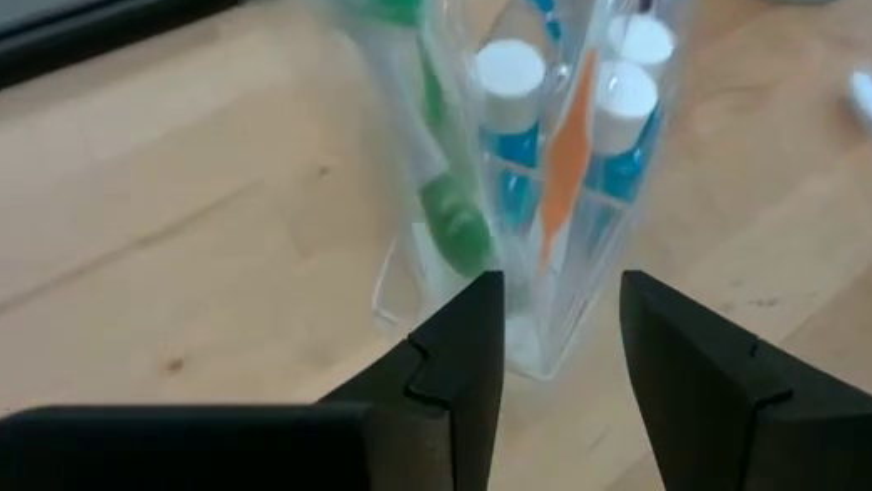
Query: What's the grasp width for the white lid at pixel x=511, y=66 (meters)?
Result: 0.017
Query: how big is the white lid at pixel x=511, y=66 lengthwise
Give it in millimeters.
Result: 29
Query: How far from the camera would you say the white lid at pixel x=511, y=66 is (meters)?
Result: 0.162
